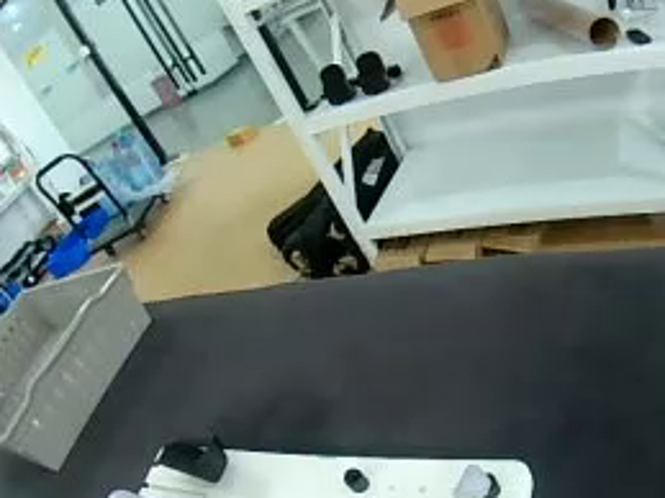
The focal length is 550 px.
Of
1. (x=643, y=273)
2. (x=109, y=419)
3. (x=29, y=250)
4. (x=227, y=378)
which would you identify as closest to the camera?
(x=643, y=273)

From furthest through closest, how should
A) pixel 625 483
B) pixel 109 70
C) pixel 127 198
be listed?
pixel 109 70 → pixel 127 198 → pixel 625 483

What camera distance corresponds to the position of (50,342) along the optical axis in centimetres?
77.3

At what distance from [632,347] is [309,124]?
1371 millimetres

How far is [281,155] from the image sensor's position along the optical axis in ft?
10.896

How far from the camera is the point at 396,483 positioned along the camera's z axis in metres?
0.287

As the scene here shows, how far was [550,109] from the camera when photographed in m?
1.772

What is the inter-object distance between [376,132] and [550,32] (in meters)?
0.955

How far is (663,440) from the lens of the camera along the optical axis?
23.3 cm

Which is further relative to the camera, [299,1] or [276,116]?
[276,116]

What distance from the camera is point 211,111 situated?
414.3 centimetres

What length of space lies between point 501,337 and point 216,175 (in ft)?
11.374

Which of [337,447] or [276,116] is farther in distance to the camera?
[276,116]

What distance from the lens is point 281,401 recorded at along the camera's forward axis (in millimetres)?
401

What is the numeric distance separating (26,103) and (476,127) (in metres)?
4.249

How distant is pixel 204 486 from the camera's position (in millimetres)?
359

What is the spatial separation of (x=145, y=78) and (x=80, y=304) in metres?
3.861

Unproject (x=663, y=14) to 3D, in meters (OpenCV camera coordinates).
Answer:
(0.841, -0.696, 1.183)

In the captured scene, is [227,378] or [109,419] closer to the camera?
[227,378]

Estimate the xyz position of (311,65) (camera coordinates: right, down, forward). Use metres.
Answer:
(-0.172, -1.280, 3.629)

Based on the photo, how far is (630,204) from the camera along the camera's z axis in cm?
130.7

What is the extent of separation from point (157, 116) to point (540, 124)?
10.985 ft

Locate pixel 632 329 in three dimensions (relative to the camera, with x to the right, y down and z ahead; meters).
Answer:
(0.186, 0.045, 0.299)
